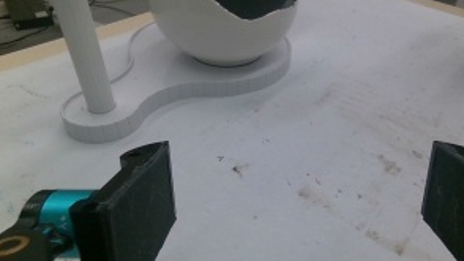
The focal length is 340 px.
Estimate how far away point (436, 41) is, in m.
0.45
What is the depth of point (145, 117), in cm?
28.0
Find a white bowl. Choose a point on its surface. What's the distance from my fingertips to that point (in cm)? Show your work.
Where the fingertips would meet: pixel (297, 181), depth ≈ 11.4 cm
White bowl: pixel (224, 40), depth ≈ 28.5 cm
Forward = object depth - fingertip depth = 28.5 - 11.4 = 17.1 cm
Right of the fingertips ≈ -4.6 cm
Down from the fingertips ≈ -10.6 cm
Total distance = sqrt(forward^2 + right^2 + down^2) = sqrt(17.1^2 + (-4.6)^2 + (-10.6)^2) = 20.6 cm
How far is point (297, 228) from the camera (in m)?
0.21
